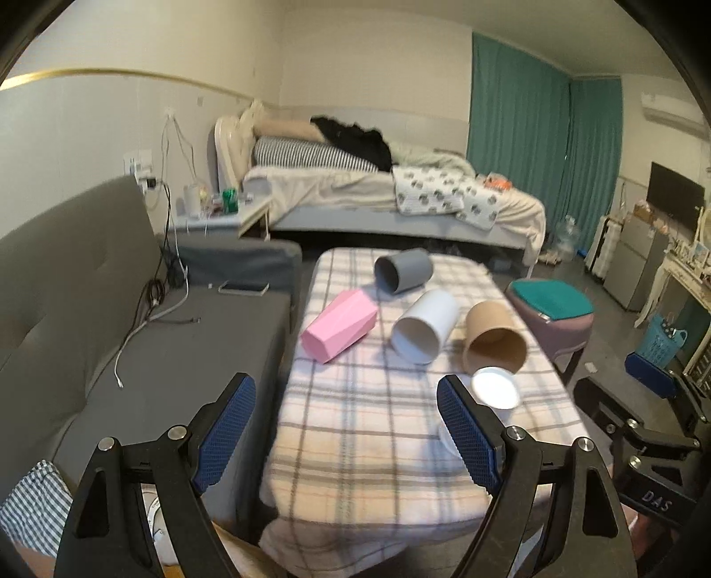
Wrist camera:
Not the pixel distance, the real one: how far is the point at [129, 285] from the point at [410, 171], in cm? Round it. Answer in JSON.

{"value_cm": 153}

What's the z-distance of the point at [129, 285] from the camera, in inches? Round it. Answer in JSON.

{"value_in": 25}

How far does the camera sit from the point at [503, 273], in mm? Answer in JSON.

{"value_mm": 1769}

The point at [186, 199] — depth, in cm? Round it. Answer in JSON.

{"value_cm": 104}

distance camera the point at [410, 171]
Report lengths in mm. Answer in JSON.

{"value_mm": 1475}

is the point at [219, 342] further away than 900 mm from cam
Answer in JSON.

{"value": false}

